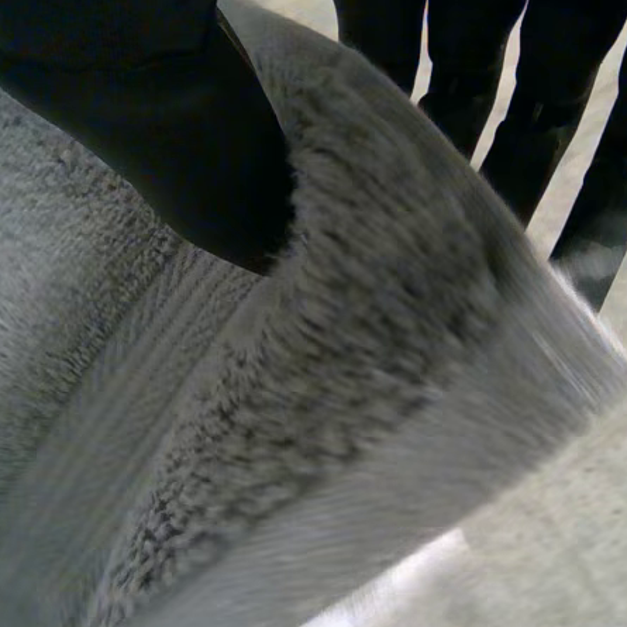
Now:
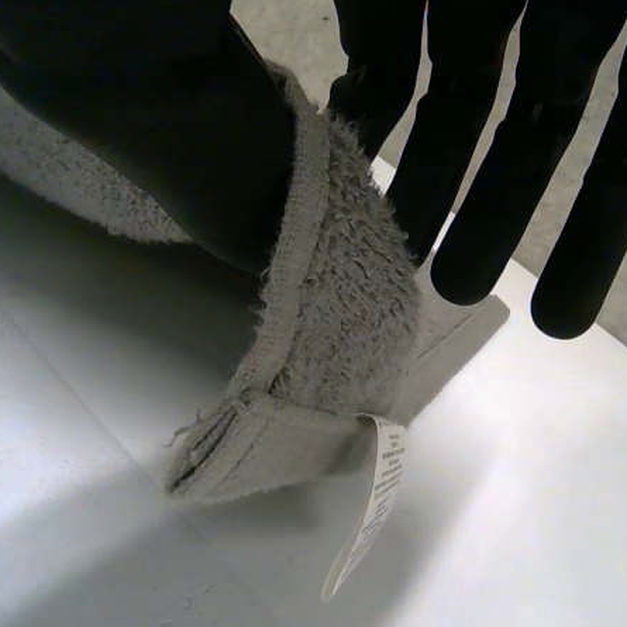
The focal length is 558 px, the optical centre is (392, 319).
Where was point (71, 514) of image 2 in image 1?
out of view
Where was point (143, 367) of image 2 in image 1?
out of view
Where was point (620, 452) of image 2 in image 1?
out of view
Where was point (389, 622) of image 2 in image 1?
out of view
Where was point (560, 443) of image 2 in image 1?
out of view
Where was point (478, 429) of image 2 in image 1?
out of view
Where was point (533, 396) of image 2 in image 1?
out of view
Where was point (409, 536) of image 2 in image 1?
out of view
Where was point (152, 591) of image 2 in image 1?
out of view
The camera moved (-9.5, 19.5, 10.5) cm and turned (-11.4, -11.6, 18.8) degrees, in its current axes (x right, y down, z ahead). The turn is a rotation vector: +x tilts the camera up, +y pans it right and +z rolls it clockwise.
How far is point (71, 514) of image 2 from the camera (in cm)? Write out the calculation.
In image 1: out of view, so can't triangulate
Estimated depth ≈ 13.8 cm
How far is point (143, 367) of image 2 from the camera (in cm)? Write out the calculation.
In image 1: out of view, so can't triangulate
Estimated depth ≈ 19.0 cm
